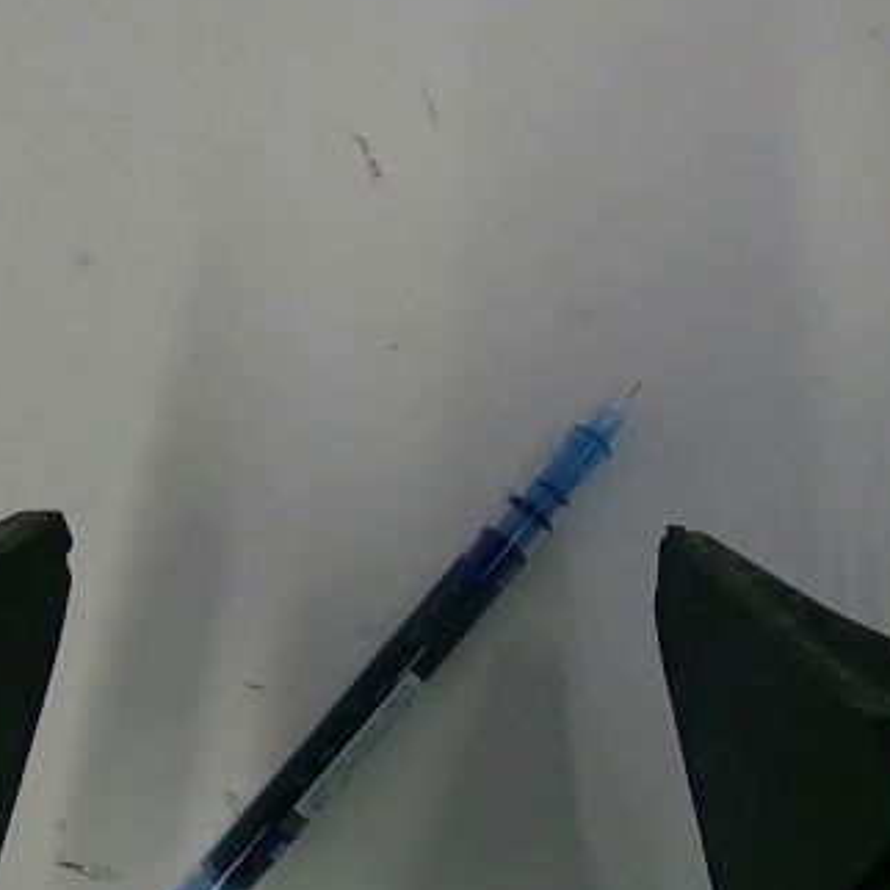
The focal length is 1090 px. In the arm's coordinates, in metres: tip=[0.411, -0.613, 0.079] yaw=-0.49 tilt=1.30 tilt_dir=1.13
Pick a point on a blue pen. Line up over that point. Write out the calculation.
Blue pen: at (438, 626)
Spot straight below the gripper: (407, 625)
Error right in the picture ~ 0.005 m
Error up in the picture ~ -0.001 m
Picture right, in the arm's axes = (cos(yaw), sin(yaw)) = (cos(-0.49), sin(-0.49)) = (0.882, -0.471)
Picture up, in the arm's axes = (-sin(yaw), cos(yaw)) = (0.471, 0.882)
Move = error right * picture right + error up * picture up = 0.005 * (0.882, -0.471) + (-0.001) * (0.471, 0.882) = (0.004, -0.003) m
Goal = tip + move = (0.411, -0.613) + (0.004, -0.003) = (0.415, -0.616) m
Length of the move = sqrt(0.004**2 + (-0.003)**2) = 0.005 m
Lined up to begin with (within 0.02 m)? 0.005 < 0.02, so yes
